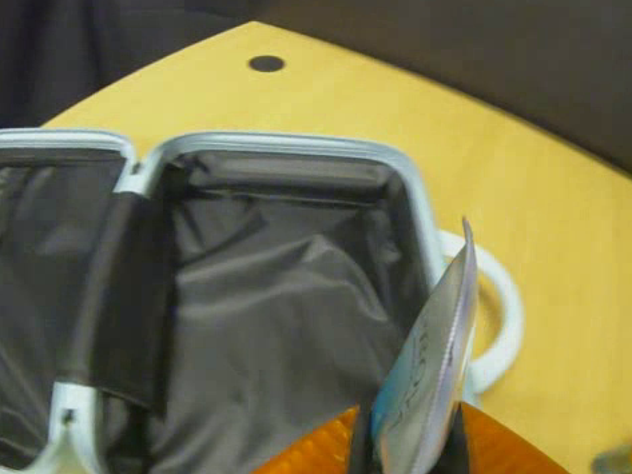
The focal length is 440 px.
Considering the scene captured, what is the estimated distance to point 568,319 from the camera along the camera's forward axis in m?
0.335

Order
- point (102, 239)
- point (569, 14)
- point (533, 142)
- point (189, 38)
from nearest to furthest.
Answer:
point (102, 239), point (569, 14), point (533, 142), point (189, 38)

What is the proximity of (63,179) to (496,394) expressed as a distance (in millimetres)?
408

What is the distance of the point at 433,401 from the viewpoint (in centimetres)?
9.5

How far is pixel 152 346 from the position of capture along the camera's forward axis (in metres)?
0.267

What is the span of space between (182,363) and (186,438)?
59 mm

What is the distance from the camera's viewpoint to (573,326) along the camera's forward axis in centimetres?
33.1

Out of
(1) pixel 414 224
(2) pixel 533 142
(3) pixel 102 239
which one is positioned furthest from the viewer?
(2) pixel 533 142

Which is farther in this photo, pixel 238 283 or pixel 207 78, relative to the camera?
pixel 207 78

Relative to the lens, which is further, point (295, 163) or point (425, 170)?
point (425, 170)

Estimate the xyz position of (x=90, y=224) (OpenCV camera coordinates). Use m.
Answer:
(-0.176, -0.010, 0.297)

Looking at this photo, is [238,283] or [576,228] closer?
[238,283]

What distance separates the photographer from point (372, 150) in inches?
13.77

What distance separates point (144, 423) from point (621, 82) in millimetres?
659

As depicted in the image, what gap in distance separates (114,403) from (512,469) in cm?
22.3

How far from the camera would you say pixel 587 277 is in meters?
0.372

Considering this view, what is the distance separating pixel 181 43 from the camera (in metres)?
0.788

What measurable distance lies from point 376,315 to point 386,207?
0.372ft

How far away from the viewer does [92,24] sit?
0.742 meters

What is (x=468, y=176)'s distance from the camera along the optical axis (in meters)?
0.457

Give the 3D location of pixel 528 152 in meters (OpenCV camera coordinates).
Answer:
(0.278, -0.130, 0.507)

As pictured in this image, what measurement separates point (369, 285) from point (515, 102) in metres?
0.419

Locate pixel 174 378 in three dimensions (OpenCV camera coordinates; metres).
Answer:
(-0.102, 0.107, 0.269)
